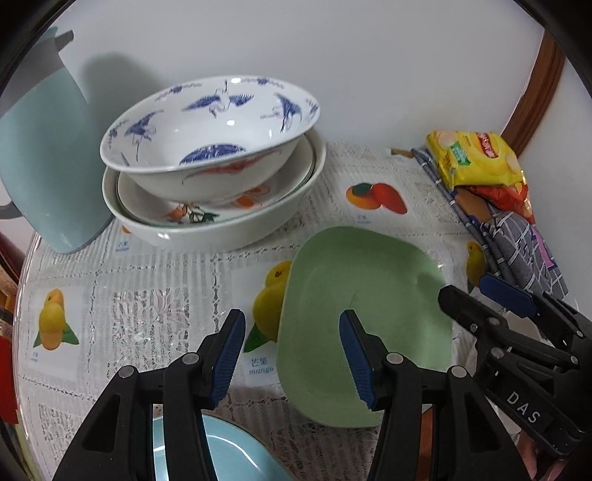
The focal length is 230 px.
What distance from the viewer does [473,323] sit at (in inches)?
3.66

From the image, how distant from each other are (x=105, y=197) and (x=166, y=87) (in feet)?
0.55

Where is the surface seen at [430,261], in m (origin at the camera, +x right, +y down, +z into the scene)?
(0.118, 0.003, 0.169)

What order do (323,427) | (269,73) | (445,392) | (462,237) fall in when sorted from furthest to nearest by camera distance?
(462,237) → (269,73) → (323,427) → (445,392)

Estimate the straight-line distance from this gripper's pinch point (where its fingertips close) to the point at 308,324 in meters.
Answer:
0.03

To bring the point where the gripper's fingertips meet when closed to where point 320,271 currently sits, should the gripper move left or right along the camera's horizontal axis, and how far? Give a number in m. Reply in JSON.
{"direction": "right", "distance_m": 0.021}

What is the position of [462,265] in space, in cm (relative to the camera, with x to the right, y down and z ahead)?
(20.3, 1.0, 21.6)

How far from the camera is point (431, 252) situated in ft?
0.69

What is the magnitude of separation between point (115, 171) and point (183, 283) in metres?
0.12

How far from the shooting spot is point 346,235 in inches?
6.52

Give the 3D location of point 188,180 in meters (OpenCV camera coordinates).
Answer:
(-0.059, -0.044, 0.114)

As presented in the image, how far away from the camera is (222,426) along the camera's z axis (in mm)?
94

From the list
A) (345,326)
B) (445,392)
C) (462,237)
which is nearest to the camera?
(445,392)

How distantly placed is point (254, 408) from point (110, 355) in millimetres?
122

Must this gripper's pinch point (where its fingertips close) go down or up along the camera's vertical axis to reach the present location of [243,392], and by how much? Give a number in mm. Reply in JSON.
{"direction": "down", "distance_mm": 58}

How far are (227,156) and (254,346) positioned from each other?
123 millimetres

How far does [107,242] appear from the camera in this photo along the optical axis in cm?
17.7

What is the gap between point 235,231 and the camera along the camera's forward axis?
134 mm

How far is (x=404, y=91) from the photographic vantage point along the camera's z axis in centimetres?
25.0

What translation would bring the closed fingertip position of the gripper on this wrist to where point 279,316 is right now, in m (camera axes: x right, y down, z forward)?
(-0.009, 0.007, 0.028)

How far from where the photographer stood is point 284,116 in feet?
0.61

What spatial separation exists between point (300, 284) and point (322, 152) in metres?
0.10

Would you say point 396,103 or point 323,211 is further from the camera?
point 396,103

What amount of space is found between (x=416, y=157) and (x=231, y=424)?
0.43 meters

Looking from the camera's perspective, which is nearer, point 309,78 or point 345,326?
point 345,326

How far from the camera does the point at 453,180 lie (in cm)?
25.6

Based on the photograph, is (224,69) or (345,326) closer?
(345,326)
